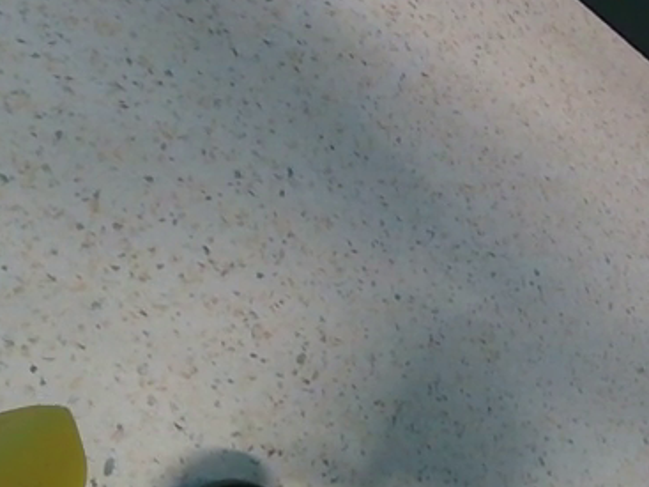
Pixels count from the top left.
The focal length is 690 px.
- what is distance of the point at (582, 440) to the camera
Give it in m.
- 0.385m
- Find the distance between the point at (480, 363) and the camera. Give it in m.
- 0.356m
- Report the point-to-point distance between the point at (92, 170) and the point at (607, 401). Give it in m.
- 0.316m
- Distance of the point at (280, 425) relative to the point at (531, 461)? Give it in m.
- 0.150m
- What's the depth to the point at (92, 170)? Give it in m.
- 0.271m
